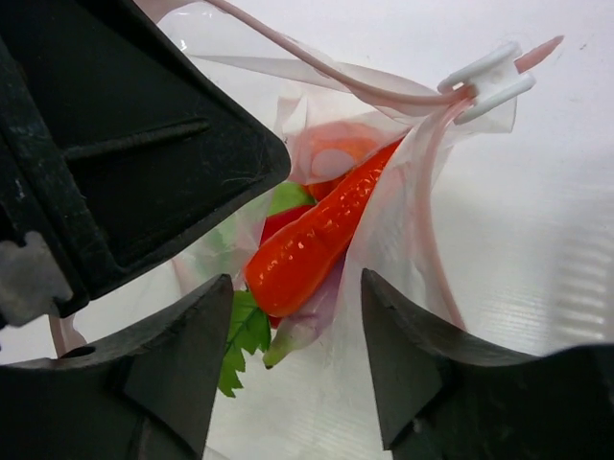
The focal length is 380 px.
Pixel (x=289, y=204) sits 0.271 m from the camera.
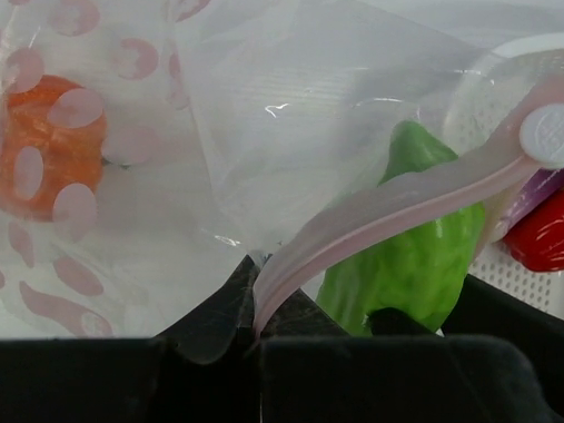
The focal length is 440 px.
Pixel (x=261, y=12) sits 0.319 m from the camera.
